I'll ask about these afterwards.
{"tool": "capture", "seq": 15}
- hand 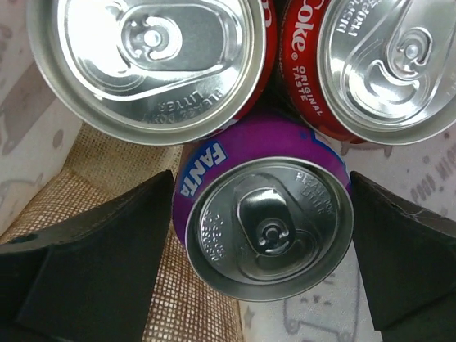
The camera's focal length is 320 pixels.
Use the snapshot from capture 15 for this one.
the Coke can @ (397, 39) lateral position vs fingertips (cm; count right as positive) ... +3.7
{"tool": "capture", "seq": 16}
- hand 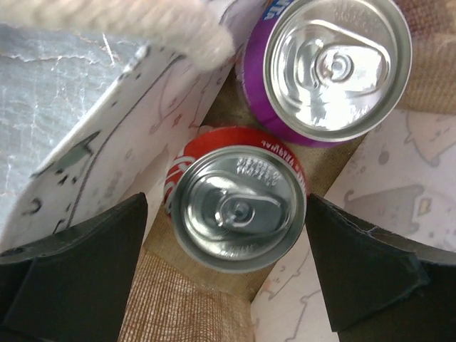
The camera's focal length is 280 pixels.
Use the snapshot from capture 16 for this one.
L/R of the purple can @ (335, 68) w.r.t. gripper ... right
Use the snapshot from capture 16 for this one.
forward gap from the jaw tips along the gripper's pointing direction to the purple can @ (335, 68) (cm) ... 1.1
